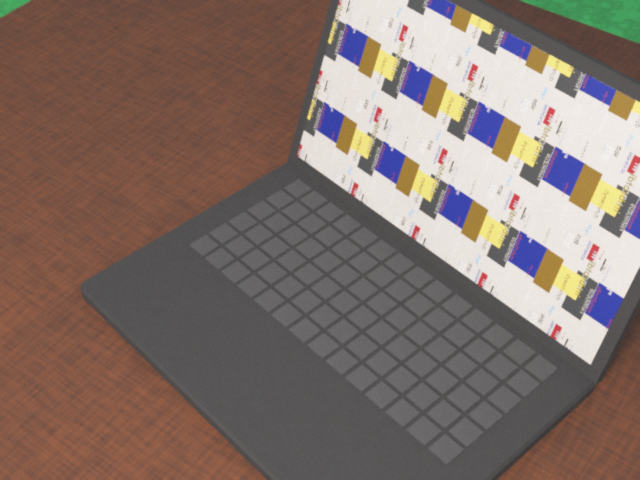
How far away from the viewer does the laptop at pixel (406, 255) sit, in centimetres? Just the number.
76.0
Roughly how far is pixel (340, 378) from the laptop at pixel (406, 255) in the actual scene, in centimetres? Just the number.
12.6
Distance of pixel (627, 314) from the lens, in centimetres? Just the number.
64.9
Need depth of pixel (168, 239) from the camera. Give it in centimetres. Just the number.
77.3
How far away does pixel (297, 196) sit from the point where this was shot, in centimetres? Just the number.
80.6
